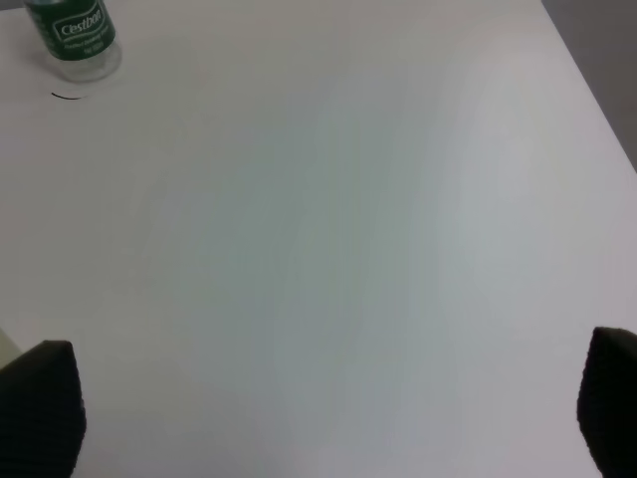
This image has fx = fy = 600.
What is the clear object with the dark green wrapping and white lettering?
It looks like the lower part of a clear bottle with a green label.

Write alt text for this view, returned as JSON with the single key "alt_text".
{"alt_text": "A bare, pale tabletop seen between two dark gripper fingers, with the base of a green-labelled bottle in the upper left corner."}

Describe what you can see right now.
A mostly empty pale tabletop with part of a green-labelled clear bottle at the top left, and the dark tips of your gripper at the lower left and right edges.

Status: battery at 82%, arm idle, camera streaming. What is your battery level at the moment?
82%

What's the distance between the bottle near 72,36 and pixel 83,366? A rough figure will do.
about 25 centimetres

